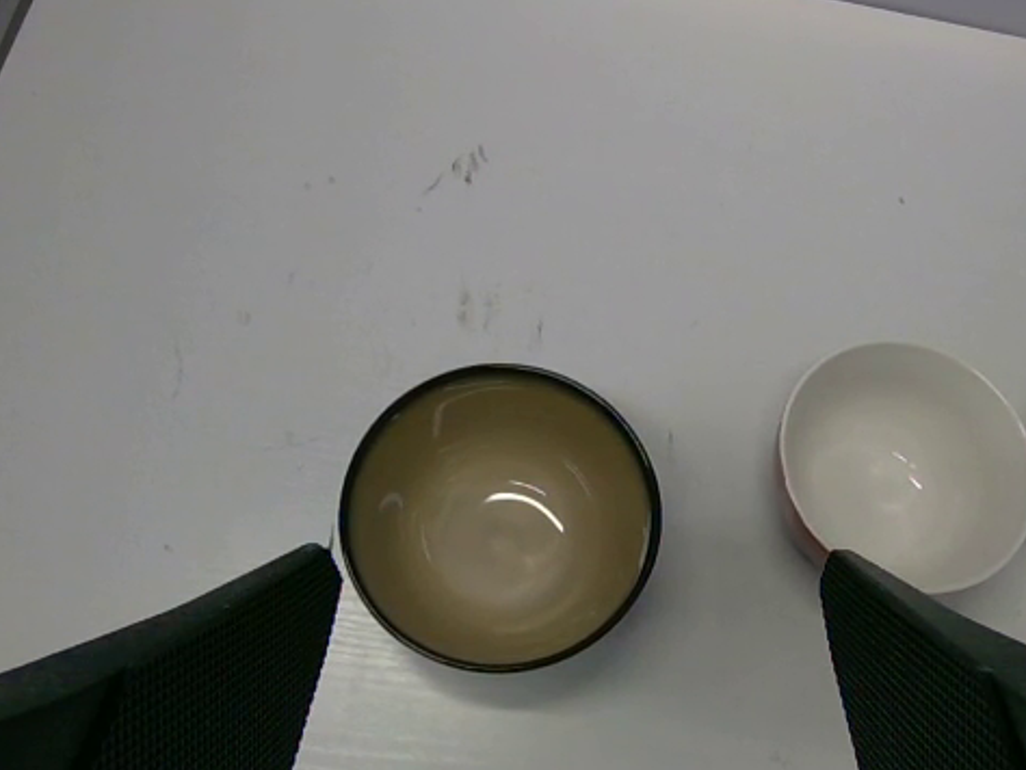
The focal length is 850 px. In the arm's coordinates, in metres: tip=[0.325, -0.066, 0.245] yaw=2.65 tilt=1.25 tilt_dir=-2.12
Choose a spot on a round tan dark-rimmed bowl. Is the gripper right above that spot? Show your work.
Round tan dark-rimmed bowl: pixel (498, 511)
Going straight down, the gripper lands at: (526, 677)
Error right in the picture ≈ -0.013 m
Error up in the picture ≈ 0.077 m
Picture right, in the arm's axes = (cos(yaw), sin(yaw)) = (cos(2.65), sin(2.65)) = (-0.882, 0.472)
Picture up, in the arm's axes = (-sin(yaw), cos(yaw)) = (-0.472, -0.882)
Move = error right * picture right + error up * picture up = -0.013 * (-0.882, 0.472) + 0.077 * (-0.472, -0.882) = (-0.025, -0.074) m
Target = tip + move = (0.325, -0.066) + (-0.025, -0.074) = (0.300, -0.140) m
Length of the move = sqrt((-0.025)^2 + (-0.074)^2) = 0.078 m
Lined up (within 0.02 m)? 0.078 >= 0.02, so no
